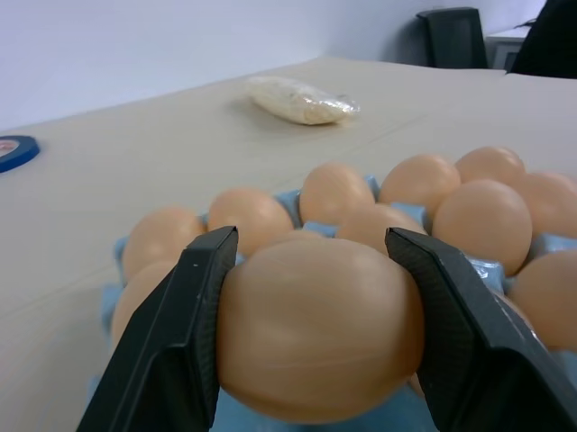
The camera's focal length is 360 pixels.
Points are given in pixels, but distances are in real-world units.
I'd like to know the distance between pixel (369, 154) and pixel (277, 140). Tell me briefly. ~10.4 centimeters
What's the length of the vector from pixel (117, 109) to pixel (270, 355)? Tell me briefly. The distance is about 58.1 centimeters.
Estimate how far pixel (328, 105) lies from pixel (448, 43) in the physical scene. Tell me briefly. Looks like 78.6 centimeters.
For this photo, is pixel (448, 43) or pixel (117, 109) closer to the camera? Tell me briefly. Pixel (117, 109) is the nearer one.
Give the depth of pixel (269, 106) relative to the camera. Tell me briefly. I'd estimate 43.5 centimeters.
